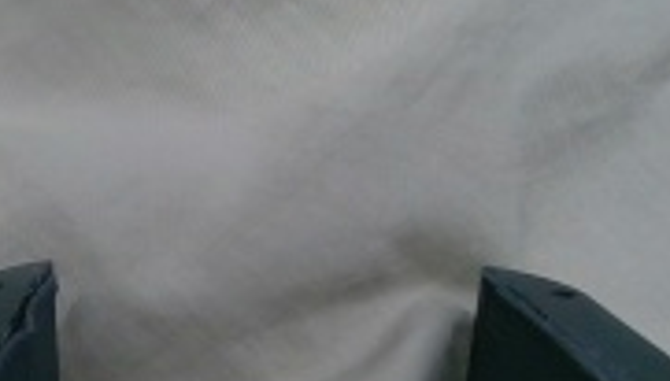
Estimate the camera's range to the khaki cloth at <290, 116>. -> 123 mm
Looking at this photo, what's the depth of the point at <364, 86>? -> 130 mm
what is distance of the point at <68, 305> to the camera -> 94 mm
Report the depth value at the point at <9, 35>. -> 123 mm
Tell me if the point at <442, 220> is beyond 50 mm from the camera. -> Yes
What's the z-distance of the point at <235, 334> from the camera? -> 100 mm
What distance is there between the point at <264, 38> and the khaki cloth at <290, 116>? -> 18 mm
